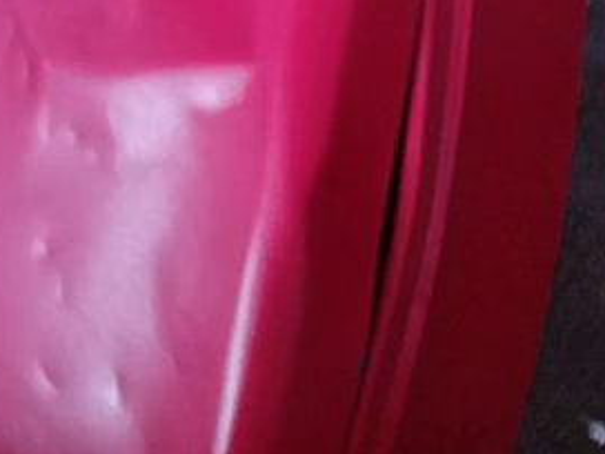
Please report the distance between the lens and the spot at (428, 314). 0.079 m
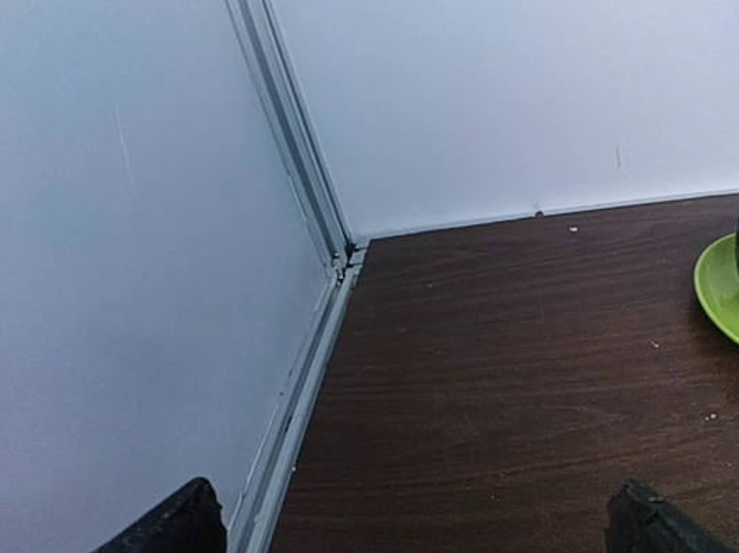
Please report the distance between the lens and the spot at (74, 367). 0.199 m
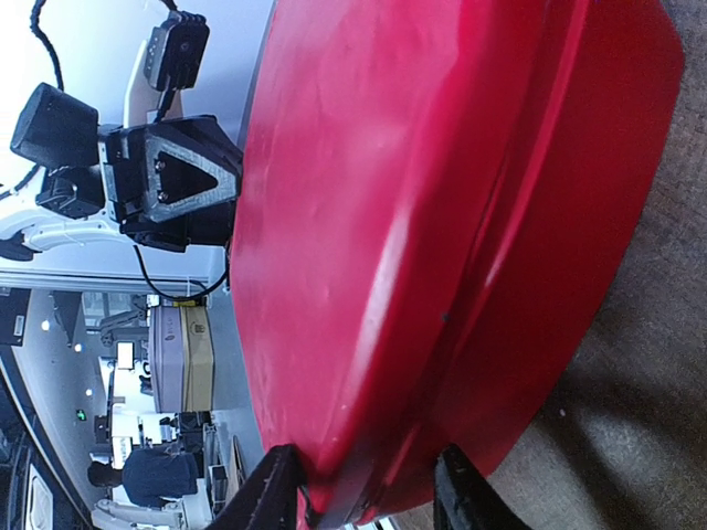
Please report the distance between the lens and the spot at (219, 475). 0.608 m
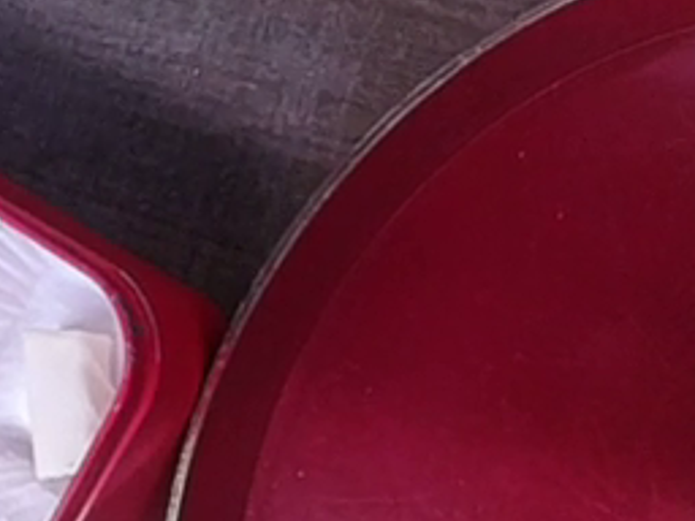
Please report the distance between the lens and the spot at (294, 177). 0.225 m
